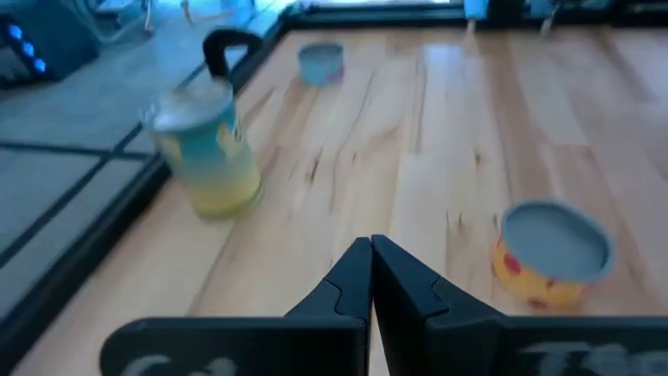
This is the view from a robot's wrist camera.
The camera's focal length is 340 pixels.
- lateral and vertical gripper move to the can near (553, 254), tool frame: right 4.9 in, down 2.1 in
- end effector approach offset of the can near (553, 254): 3.5 in
